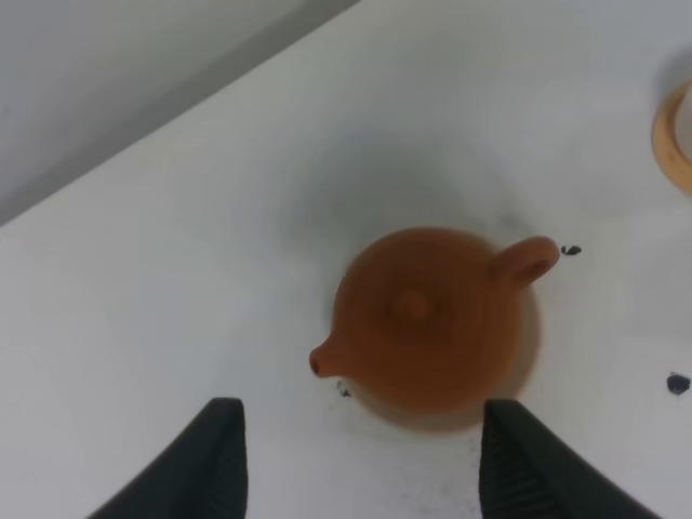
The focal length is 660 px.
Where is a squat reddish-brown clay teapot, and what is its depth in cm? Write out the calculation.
Pixel: (433, 319)
Edges: (346, 271), (519, 343)
Size in the image = √((519 − 346)² + (343 − 271)²) = 187 px
Actual size ≈ 10.3 cm
Depth = focal length × actual size ÷ size in the image = 660 × 10.3 ÷ 187 = 36.4 cm
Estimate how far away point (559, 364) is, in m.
0.335
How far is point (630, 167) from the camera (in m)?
0.357
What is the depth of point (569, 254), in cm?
35.1
